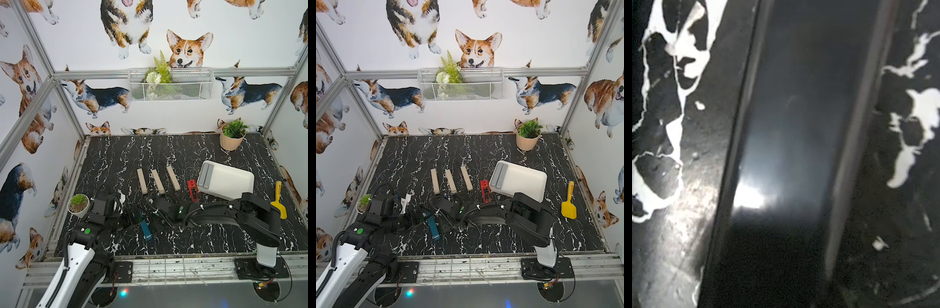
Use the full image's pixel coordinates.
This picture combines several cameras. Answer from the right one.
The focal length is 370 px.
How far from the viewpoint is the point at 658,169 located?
0.376 feet

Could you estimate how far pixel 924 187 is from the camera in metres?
0.103

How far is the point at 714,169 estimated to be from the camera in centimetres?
11.1

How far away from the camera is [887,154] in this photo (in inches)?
4.05

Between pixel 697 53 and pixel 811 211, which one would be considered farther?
pixel 697 53

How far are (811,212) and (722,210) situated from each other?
1.8 cm

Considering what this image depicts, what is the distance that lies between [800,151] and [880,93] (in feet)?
0.130

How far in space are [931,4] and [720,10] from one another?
0.189 ft

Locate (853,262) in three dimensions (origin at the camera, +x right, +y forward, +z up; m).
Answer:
(0.018, 0.109, -0.027)

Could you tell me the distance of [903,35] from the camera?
0.320ft

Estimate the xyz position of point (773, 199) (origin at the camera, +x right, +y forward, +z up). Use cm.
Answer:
(-0.3, 7.3, -0.8)

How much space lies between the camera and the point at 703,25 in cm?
10.5

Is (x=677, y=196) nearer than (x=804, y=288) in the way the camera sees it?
No

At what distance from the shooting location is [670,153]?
0.113 meters

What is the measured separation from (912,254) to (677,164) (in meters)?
0.070

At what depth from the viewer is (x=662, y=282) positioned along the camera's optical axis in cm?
12.0
